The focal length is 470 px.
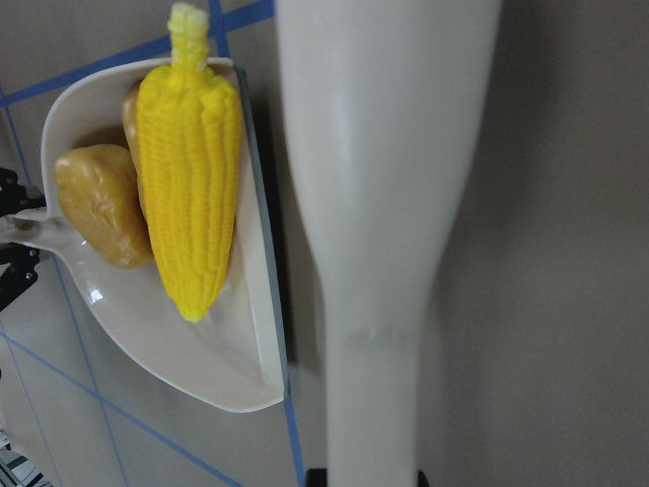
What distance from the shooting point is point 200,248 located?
25.2 centimetres

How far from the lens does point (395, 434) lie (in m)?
0.132

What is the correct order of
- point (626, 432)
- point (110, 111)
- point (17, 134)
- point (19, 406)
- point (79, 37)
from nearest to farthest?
1. point (626, 432)
2. point (110, 111)
3. point (79, 37)
4. point (17, 134)
5. point (19, 406)

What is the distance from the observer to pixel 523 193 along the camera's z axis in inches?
7.72

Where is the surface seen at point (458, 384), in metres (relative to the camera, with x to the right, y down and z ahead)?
(0.071, 0.075, 0.249)

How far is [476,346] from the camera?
23.5 centimetres

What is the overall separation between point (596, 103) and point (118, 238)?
0.855 ft

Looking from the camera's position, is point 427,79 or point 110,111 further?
point 110,111

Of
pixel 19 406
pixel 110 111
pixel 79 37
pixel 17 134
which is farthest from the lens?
pixel 19 406

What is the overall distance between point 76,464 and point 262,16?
0.920 m

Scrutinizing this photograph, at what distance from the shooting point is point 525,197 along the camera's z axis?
19.6cm

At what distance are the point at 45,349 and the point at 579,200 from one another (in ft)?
2.698

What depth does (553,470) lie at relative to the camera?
0.229 meters

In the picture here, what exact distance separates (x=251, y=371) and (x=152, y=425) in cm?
29.4

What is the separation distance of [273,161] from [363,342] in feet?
0.572

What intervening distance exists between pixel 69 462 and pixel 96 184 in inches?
33.82

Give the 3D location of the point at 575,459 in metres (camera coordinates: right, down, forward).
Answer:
(0.117, 0.102, 0.219)

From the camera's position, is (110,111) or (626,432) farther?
(110,111)

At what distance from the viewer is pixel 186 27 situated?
18.1 centimetres

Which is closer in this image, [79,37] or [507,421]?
[507,421]

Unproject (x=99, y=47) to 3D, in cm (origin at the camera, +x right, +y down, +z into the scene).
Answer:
(-17.9, -15.5, 37.1)

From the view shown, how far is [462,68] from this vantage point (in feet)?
0.421

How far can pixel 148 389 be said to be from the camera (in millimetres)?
529
